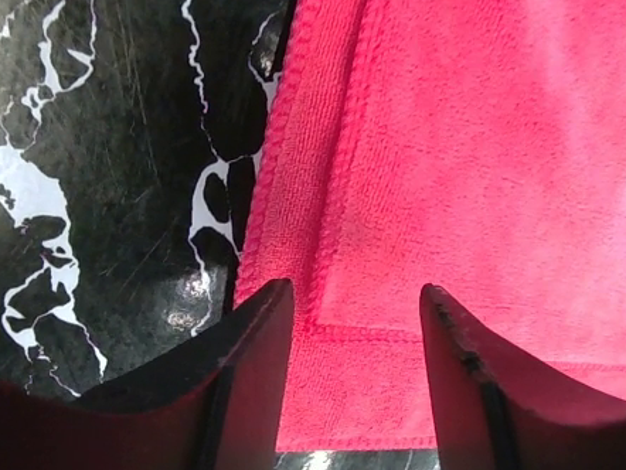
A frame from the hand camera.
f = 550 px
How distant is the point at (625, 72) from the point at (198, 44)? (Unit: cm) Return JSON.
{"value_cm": 13}
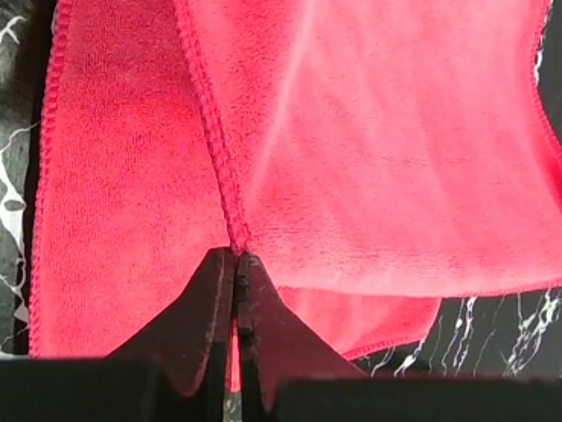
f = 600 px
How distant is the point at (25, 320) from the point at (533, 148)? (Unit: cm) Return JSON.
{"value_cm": 26}
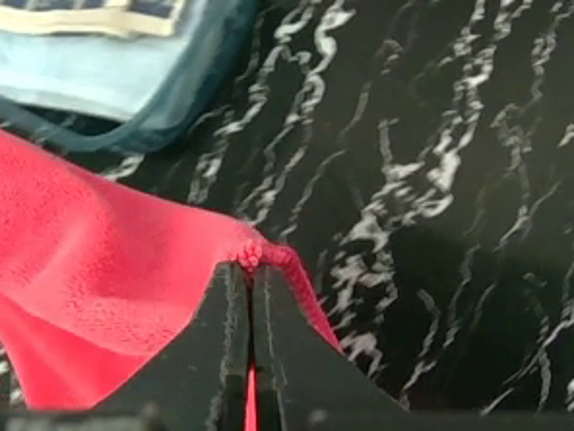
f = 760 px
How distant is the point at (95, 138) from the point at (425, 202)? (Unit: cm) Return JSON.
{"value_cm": 30}
